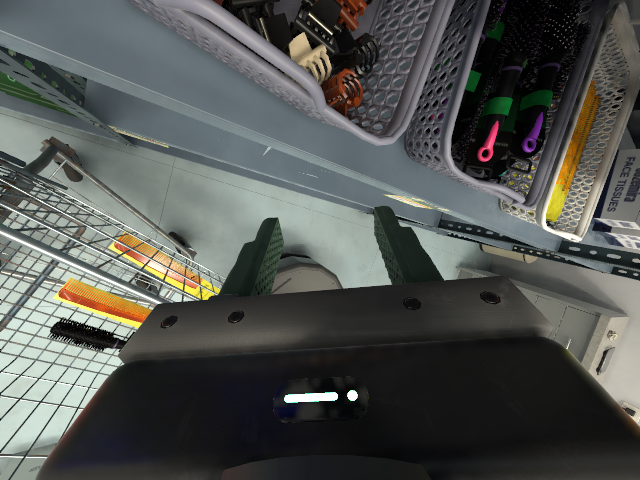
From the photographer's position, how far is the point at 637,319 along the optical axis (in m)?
1.659

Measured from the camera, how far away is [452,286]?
2.86 inches

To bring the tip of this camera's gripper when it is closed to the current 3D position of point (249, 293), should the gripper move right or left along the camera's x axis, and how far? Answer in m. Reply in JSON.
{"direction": "left", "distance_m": 0.033}

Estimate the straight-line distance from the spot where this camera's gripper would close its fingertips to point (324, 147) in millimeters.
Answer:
156

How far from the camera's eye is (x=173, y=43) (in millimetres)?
199

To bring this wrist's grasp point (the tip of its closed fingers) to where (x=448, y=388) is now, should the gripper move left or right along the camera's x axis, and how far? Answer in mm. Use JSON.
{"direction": "right", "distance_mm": 21}

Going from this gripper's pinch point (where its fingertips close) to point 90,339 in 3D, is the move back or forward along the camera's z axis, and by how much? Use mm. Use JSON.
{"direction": "forward", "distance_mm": 369}

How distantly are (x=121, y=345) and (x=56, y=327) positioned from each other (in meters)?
0.122

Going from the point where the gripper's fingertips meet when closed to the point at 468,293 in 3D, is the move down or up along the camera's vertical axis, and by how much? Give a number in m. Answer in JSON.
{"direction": "down", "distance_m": 0.025}

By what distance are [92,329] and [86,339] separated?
21 mm

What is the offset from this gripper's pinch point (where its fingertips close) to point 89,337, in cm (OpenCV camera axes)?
(-49.7, 21.8, 36.9)

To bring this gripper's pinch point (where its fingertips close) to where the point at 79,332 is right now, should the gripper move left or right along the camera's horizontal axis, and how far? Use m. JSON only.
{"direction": "left", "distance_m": 0.505}

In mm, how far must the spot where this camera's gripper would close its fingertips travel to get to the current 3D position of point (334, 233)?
1264

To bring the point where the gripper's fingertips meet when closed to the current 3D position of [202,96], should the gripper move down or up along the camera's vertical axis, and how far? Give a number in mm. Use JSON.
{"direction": "up", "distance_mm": 115}

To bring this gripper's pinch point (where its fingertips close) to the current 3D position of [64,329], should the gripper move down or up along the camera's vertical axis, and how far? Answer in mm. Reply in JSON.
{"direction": "down", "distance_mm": 192}

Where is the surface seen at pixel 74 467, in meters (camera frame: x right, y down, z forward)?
(-0.045, 0.042, 0.045)

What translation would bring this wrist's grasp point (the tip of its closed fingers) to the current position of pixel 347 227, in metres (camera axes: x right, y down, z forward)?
(0.157, -0.064, 1.298)

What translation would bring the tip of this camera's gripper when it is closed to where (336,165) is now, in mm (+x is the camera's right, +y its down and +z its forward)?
(15, -80, 137)

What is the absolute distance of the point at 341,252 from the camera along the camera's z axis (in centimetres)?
148.2

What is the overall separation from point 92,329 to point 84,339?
2.5 centimetres
